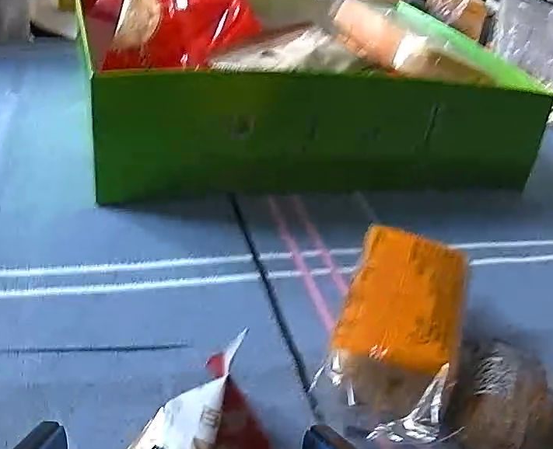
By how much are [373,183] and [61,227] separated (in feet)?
0.56

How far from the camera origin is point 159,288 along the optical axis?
0.774 ft

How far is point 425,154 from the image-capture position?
328 mm

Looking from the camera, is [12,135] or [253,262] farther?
[12,135]

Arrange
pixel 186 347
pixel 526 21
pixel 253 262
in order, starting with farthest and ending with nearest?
pixel 526 21, pixel 253 262, pixel 186 347

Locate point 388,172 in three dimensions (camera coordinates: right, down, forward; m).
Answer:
(0.064, -0.030, 0.327)

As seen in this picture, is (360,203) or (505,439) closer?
(505,439)

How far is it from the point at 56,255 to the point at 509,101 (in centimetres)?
26.5

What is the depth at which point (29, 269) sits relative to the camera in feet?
0.76

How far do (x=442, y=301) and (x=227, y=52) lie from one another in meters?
0.21

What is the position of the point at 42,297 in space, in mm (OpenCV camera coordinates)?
(-94, 28, 220)

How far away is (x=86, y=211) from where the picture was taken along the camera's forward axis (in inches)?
10.78

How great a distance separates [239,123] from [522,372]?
17.0cm

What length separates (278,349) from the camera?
0.718 feet

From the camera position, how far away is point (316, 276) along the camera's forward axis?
25.8cm

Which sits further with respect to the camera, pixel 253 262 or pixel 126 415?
pixel 253 262

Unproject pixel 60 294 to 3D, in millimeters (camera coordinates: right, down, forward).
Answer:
(-87, 27, 223)

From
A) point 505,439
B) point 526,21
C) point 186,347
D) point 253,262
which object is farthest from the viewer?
point 526,21

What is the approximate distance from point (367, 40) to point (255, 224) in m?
0.17

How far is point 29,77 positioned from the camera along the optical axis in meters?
0.41

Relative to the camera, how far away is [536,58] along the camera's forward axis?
462 mm

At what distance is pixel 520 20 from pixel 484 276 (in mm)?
286

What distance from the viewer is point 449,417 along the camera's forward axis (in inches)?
7.06
